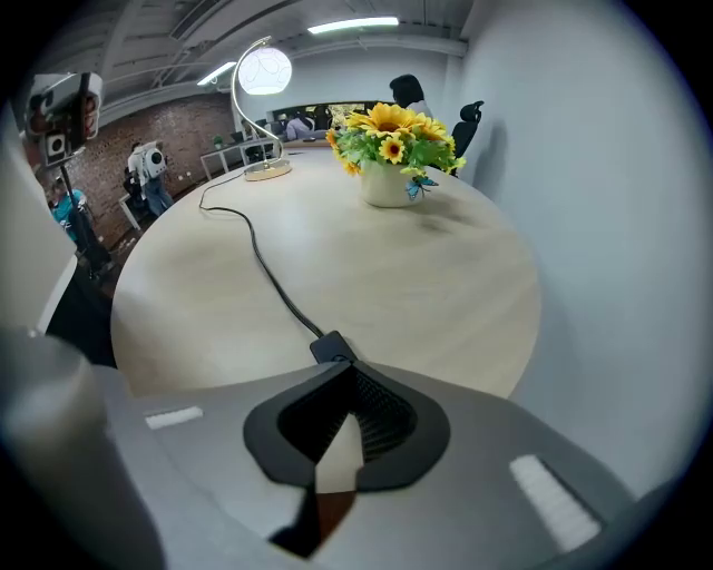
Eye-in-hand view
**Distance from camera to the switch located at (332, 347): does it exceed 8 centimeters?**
yes

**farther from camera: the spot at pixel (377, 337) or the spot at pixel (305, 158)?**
the spot at pixel (305, 158)

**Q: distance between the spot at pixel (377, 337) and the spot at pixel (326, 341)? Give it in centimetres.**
3.9 centimeters

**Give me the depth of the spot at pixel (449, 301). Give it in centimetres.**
14.7 centimeters

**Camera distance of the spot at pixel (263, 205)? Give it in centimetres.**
27.5 centimeters

